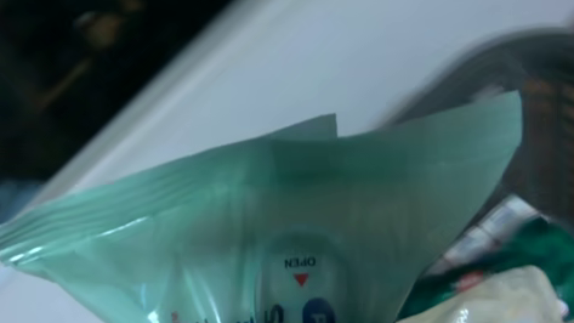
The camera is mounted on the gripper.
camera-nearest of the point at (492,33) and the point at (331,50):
point at (331,50)
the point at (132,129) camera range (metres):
0.462
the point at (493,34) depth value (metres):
0.593
